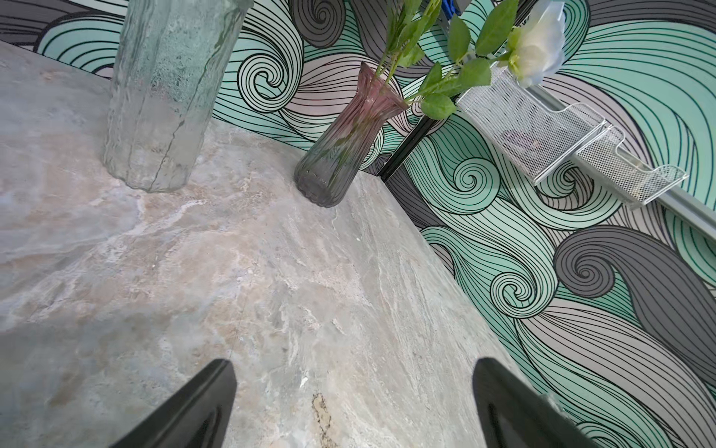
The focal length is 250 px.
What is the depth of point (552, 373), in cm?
60.5
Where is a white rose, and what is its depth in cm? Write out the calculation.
Location: (533, 56)
Endpoints: (522, 26), (562, 63)
Span in the image = √((562 − 522)² + (63 − 26)²) = 54 px
Real span ≈ 6.5 cm
Distance from the camera = focal length × real span / span in the image = 250 × 6.5 / 54 = 30.1 cm
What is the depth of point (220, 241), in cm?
29.2
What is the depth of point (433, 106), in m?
0.377
